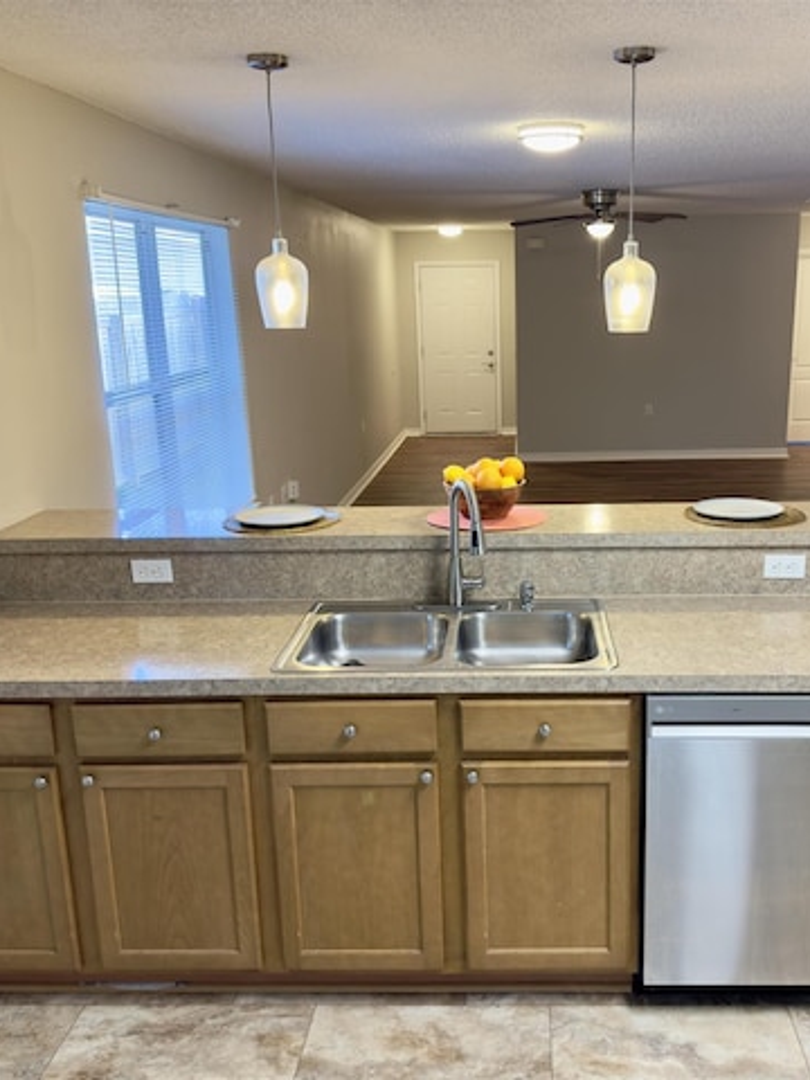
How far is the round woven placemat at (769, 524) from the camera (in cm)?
277.9
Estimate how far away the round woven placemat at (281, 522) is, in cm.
275.8
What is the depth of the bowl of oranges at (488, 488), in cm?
277.0
